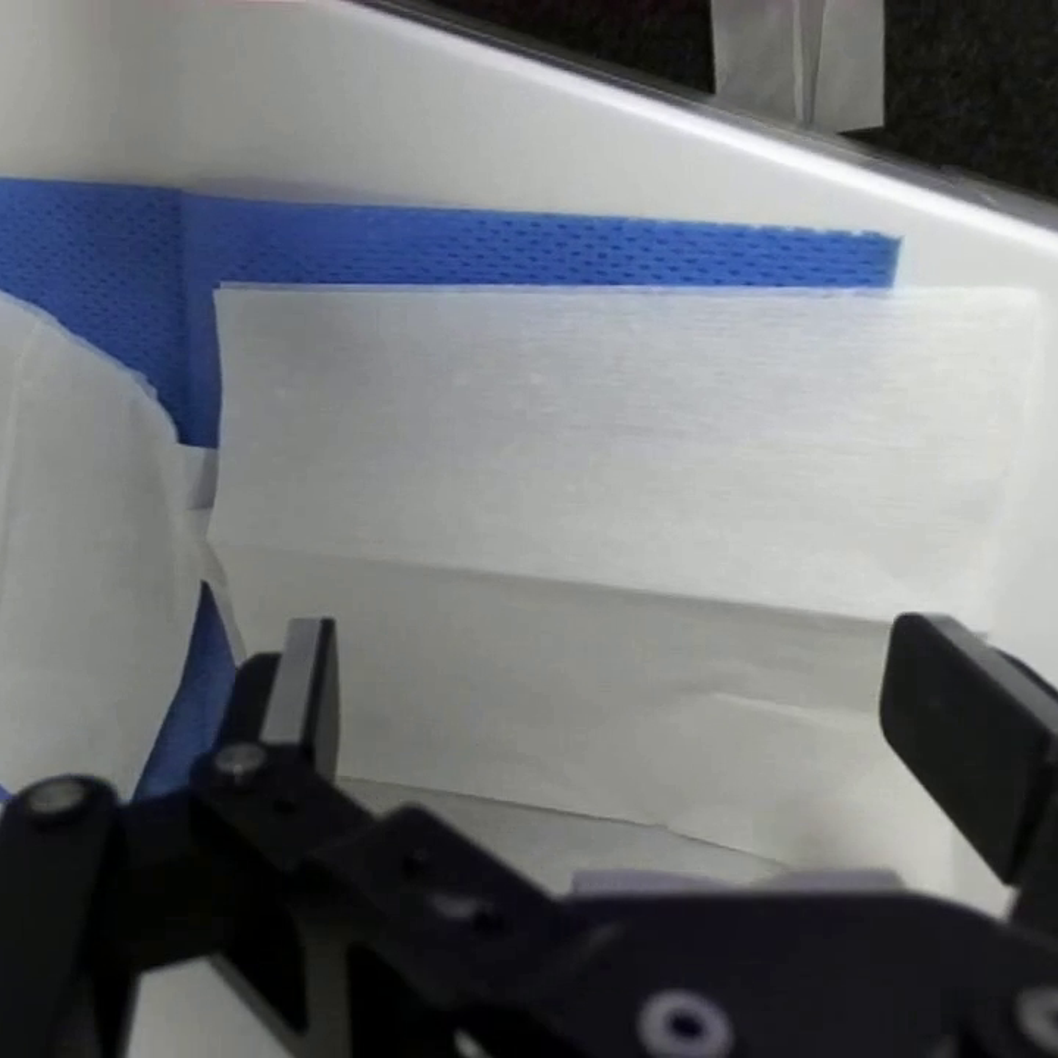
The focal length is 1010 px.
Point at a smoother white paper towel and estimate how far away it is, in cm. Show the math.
Pixel: (609, 497)
Opposite edges: (224, 564), (983, 588)
Size in pixels = √((983 - 224)² + (588 - 564)²) = 759 px
Physical size ≈ 20.1 cm
Distance from the camera = focal length · physical size / size in pixels = 1010 · 20.1 / 759 = 26.7 cm
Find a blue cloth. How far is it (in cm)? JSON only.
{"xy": [106, 252], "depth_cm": 30.2}
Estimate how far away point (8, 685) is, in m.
0.385
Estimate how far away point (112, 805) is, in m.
0.109
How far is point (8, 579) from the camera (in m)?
0.363
